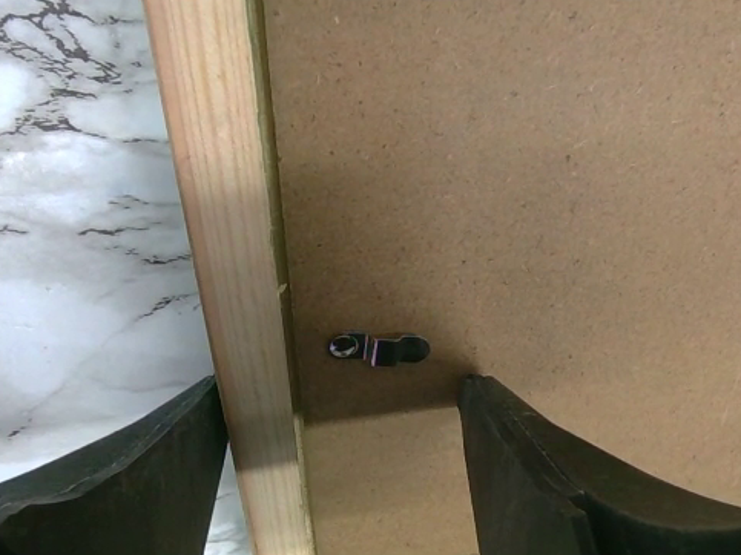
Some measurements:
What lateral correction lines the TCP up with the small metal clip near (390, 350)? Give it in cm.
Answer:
1.0 cm right
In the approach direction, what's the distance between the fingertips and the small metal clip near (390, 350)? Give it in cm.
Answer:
0.6 cm
